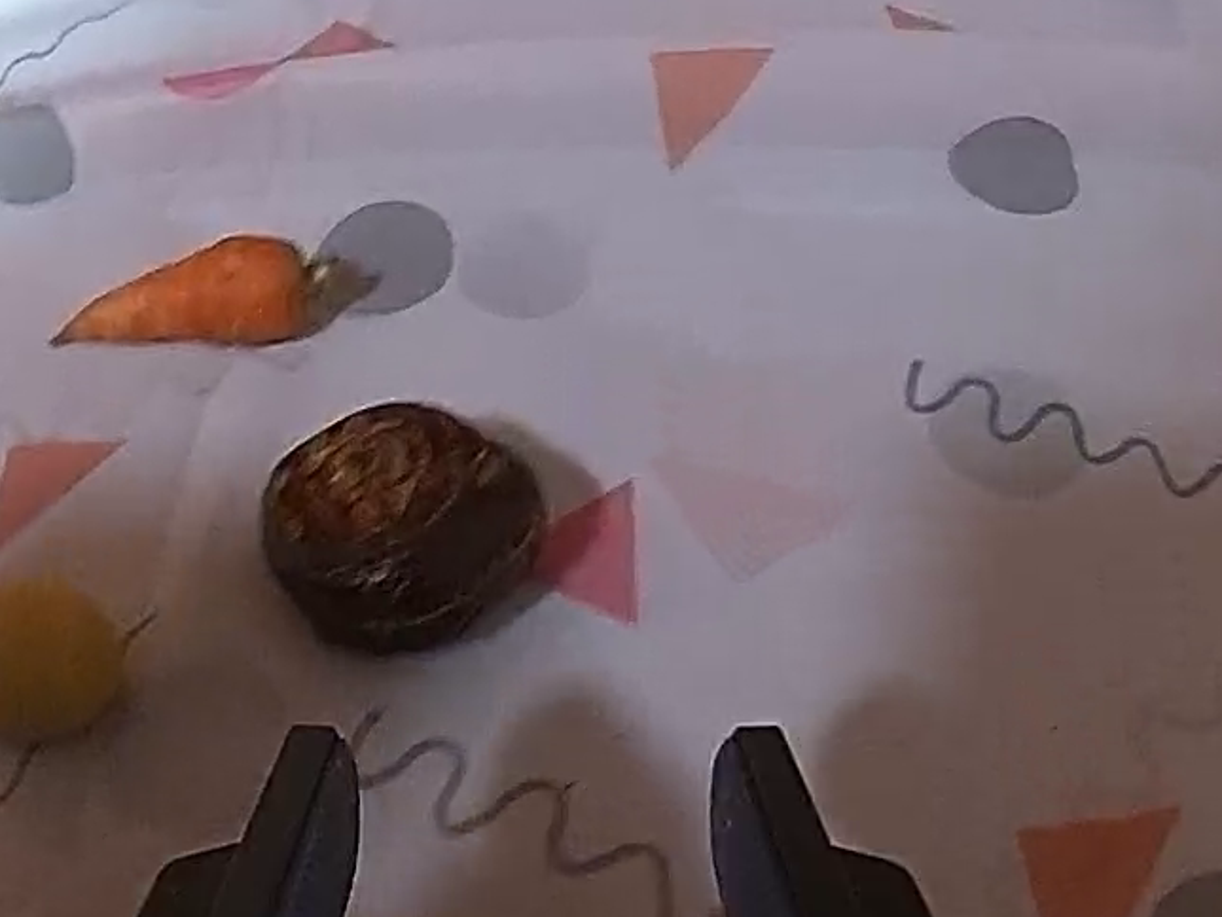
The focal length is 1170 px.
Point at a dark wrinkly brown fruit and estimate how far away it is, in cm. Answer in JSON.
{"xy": [404, 521], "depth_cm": 16.8}
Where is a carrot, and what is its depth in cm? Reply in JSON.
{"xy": [247, 290], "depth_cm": 21.8}
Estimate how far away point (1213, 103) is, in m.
0.22
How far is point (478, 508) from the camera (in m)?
0.17
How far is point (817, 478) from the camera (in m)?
0.19
